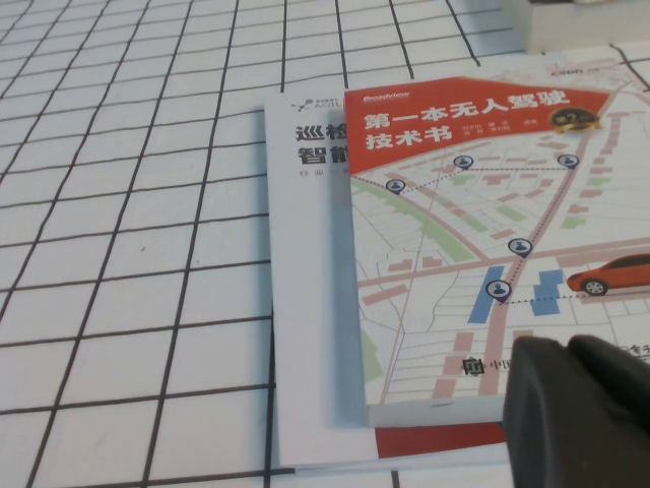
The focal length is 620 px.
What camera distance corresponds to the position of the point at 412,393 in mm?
242

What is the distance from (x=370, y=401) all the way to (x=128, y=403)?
0.400 feet

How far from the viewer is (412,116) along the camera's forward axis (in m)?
0.398

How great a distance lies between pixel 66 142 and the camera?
0.482 m

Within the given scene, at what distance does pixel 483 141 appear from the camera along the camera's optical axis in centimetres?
36.8

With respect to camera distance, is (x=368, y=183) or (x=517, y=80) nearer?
(x=368, y=183)

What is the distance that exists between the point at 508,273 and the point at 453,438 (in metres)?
0.081

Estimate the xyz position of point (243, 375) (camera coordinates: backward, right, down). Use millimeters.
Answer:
(-293, -40, 60)

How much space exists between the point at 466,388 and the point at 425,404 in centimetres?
1.7

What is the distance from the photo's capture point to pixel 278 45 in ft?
1.806

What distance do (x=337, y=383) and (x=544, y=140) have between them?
19.3 cm

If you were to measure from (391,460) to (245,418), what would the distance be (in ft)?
0.229

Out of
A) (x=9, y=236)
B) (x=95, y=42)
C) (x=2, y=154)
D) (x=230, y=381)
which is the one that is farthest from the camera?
(x=95, y=42)

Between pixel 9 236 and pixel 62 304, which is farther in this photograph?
pixel 9 236

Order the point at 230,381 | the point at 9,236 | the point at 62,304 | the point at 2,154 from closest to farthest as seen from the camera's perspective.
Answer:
the point at 230,381 < the point at 62,304 < the point at 9,236 < the point at 2,154

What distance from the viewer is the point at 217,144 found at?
0.446m

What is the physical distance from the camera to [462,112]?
0.394 meters

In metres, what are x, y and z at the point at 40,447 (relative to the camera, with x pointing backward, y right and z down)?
(-0.284, -0.131, 0.090)

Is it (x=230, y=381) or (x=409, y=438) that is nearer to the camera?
(x=409, y=438)

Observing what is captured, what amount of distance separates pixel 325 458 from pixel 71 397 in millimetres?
135

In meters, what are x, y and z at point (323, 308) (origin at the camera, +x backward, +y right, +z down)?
(-0.304, -0.002, 0.029)

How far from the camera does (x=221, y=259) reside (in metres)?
0.355

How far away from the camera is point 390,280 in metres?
0.292
